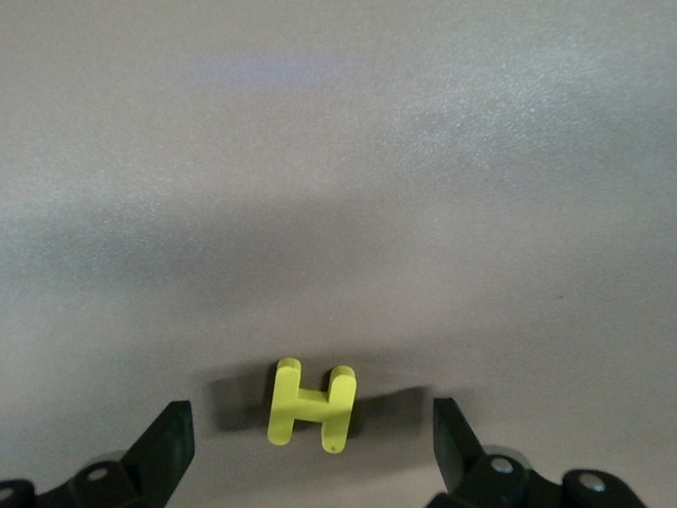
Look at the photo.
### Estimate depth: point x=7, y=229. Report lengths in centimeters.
approx. 14.7 centimeters

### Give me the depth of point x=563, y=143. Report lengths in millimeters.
approx. 141 millimeters

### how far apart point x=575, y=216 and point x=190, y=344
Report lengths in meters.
approx. 0.149 meters

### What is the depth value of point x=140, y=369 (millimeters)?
approx. 155 millimeters

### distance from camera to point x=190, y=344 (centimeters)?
approx. 15.4 centimeters

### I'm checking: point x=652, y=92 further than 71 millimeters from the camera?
yes

